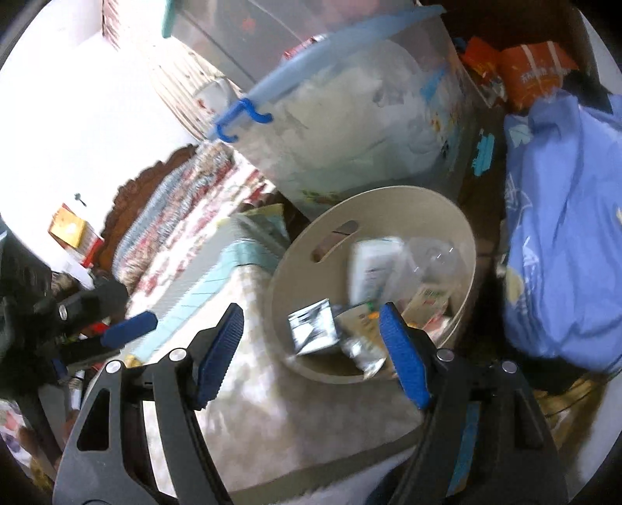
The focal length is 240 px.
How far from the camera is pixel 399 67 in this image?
22.9 centimetres

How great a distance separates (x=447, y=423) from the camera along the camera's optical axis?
44 millimetres

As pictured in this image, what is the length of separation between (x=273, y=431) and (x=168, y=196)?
2174 mm

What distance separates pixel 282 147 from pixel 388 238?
0.236m

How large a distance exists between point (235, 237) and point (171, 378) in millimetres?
393

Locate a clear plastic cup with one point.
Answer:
(431, 260)

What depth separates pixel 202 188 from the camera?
144.2cm

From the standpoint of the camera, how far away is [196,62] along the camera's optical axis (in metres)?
1.088

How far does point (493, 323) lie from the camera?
0.960 ft

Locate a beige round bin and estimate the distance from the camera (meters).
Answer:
[388,206], 0.269 meters

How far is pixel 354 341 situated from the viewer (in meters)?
0.203

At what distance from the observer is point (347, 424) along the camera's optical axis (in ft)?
0.597

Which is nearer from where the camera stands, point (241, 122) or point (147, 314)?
point (147, 314)

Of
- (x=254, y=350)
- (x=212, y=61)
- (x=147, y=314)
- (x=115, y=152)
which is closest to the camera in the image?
(x=147, y=314)

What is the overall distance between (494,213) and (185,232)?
4.254ft

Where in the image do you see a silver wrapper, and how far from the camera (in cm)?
(311,326), 22.7 cm

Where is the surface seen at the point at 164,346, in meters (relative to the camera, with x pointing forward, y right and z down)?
(0.338, -0.256, 0.168)

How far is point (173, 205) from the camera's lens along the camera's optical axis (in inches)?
60.69

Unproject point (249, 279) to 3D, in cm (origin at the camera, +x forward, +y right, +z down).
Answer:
(30.6, -8.0, 3.8)

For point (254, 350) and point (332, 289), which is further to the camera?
point (332, 289)

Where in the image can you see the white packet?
[373,268]
